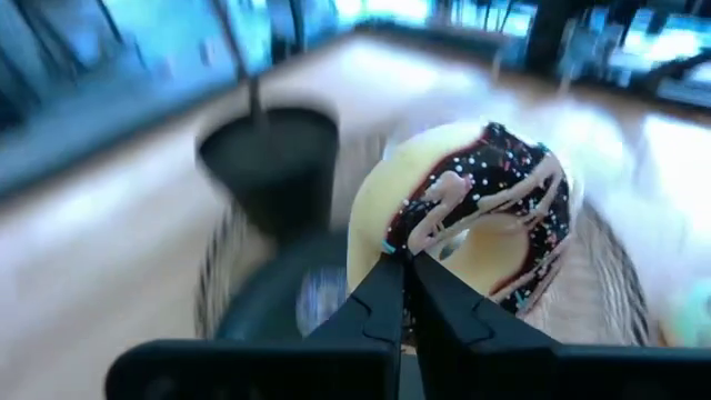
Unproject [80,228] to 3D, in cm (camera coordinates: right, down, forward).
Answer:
(-28.8, 2.6, 36.9)

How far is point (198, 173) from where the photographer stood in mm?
423

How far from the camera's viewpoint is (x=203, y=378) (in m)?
0.035

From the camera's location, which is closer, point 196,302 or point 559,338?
point 559,338

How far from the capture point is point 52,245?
0.354 m

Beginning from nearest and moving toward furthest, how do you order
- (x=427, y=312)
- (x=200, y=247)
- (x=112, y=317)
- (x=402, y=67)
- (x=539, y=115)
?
1. (x=427, y=312)
2. (x=112, y=317)
3. (x=200, y=247)
4. (x=539, y=115)
5. (x=402, y=67)

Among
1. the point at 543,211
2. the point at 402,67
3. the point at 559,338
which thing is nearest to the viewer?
the point at 543,211

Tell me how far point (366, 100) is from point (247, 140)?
25.7 cm

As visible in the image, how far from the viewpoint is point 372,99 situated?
1.723 feet

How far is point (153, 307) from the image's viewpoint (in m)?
0.299

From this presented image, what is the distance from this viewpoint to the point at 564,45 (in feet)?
1.738

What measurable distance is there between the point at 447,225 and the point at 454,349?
0.048 m

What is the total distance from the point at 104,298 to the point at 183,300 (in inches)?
2.82

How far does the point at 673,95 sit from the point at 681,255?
0.940ft

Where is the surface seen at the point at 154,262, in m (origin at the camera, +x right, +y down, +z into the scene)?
(-0.189, 0.055, 0.332)

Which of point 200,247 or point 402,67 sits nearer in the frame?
point 200,247

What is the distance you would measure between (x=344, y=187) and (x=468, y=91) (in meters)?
0.270

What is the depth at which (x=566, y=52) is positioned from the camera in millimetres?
537

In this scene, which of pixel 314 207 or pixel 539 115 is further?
pixel 539 115

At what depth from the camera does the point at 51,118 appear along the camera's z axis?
2.122 metres

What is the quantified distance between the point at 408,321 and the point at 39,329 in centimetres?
34.5

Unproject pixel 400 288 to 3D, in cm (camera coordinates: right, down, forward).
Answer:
(0.9, 1.8, 7.7)

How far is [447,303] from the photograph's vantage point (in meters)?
0.070
